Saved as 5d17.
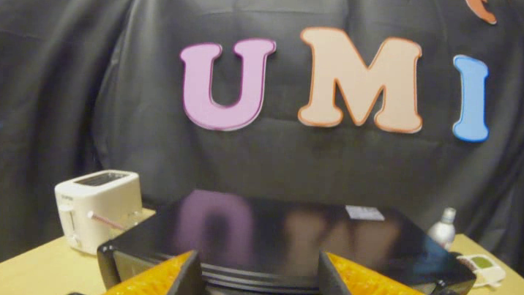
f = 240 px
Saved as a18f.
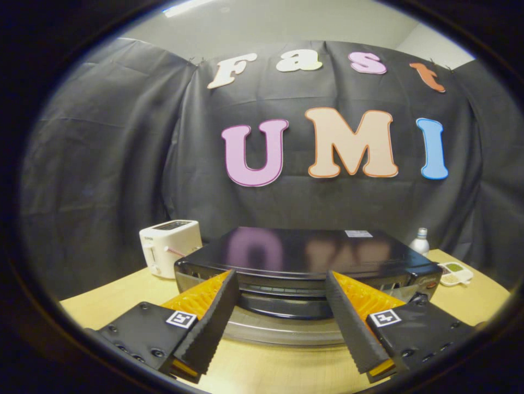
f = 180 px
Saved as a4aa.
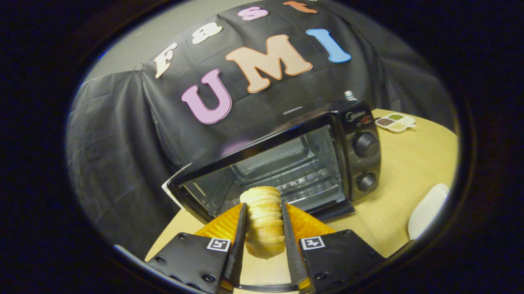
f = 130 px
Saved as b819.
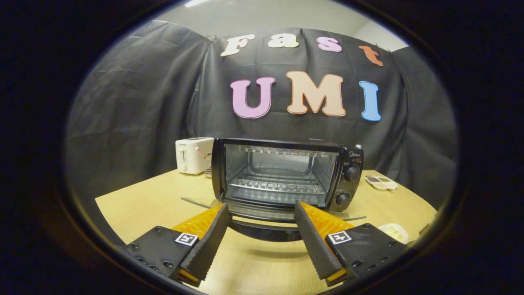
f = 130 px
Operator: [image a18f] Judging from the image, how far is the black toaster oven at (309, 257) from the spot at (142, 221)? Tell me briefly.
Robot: Looks like 805 mm.
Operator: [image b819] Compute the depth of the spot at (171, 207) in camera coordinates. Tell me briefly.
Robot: About 288 mm from the camera.
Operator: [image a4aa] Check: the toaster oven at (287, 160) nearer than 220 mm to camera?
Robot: nope
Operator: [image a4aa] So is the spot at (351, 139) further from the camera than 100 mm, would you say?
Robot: yep
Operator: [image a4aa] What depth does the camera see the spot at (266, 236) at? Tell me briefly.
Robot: Roughly 97 mm.
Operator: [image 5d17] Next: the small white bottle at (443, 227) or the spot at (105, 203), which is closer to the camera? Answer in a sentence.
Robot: The small white bottle at (443, 227) sits closer.
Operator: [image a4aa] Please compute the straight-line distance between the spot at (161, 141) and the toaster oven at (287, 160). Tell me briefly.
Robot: 845 mm or so.
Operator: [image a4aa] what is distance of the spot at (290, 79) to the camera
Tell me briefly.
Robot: Maybe 543 mm.
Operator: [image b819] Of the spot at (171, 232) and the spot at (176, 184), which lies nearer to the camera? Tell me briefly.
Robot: Looks like the spot at (171, 232).
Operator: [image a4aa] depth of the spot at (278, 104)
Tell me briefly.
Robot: 609 mm, roughly.
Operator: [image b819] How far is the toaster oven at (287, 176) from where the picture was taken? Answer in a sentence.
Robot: I'd estimate 492 mm.
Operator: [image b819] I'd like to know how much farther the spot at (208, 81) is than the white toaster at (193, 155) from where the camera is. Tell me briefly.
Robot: Roughly 287 mm farther from the camera.
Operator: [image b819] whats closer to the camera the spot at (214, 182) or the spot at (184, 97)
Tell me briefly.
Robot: The spot at (214, 182), it seems.
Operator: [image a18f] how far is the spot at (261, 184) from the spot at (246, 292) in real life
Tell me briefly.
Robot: Estimated: 565 mm.
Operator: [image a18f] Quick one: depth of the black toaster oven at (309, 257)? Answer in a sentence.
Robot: It's 210 mm away.
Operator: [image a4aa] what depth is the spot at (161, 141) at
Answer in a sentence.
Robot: It's 713 mm away.
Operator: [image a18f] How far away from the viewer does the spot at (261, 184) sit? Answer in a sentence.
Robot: The depth is 703 mm.
